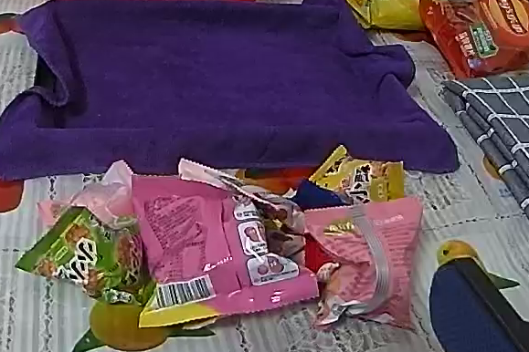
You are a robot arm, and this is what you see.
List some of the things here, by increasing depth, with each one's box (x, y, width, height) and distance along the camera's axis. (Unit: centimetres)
- pink snack bag: [304, 197, 118, 131], 31.3 cm
- pink snack bag: [132, 175, 186, 151], 31.7 cm
- green candy bag: [16, 206, 128, 98], 32.3 cm
- pink snack bag: [39, 160, 96, 70], 38.8 cm
- yellow snack packet: [310, 145, 95, 58], 38.9 cm

